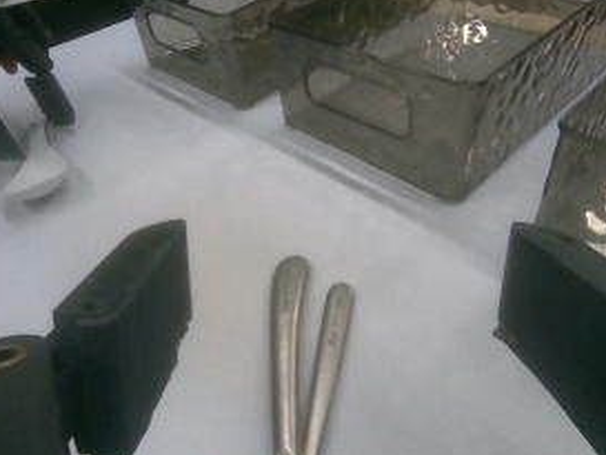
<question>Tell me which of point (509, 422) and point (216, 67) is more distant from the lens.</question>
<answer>point (216, 67)</answer>
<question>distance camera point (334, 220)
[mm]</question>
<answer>282</answer>
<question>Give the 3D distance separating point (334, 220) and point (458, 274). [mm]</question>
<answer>76</answer>
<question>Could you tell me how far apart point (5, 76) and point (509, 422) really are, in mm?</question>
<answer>517</answer>
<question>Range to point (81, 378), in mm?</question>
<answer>67</answer>
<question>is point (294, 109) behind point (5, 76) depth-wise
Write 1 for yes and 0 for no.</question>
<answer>0</answer>
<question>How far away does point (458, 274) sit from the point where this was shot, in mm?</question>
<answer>245</answer>
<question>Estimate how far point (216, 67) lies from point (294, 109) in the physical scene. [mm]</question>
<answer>79</answer>
